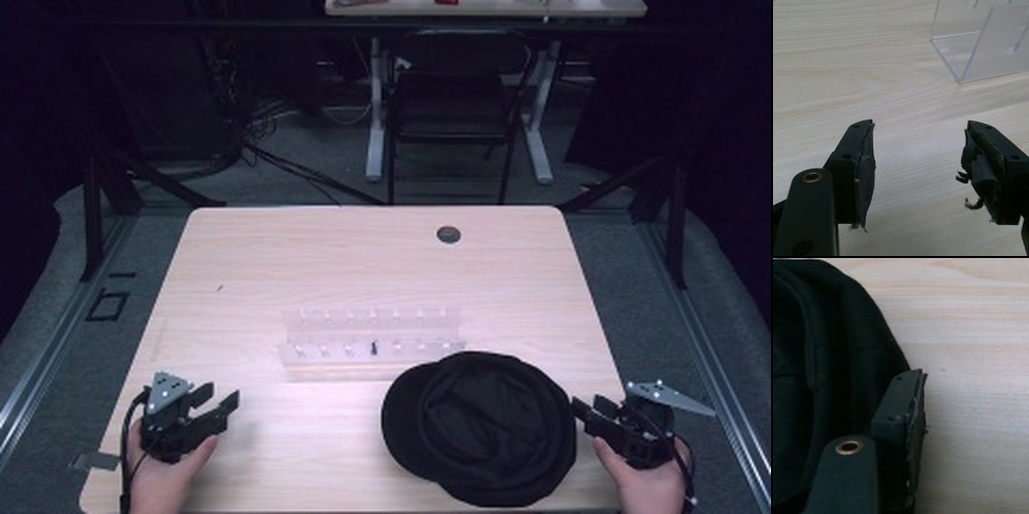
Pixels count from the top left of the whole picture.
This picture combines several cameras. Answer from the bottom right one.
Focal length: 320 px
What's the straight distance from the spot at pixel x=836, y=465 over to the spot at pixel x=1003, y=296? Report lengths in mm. 161
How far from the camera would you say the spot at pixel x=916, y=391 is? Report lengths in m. 0.087
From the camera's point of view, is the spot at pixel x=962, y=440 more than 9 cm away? yes
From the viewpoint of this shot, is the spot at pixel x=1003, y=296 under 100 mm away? no
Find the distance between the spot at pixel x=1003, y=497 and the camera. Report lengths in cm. 13.6
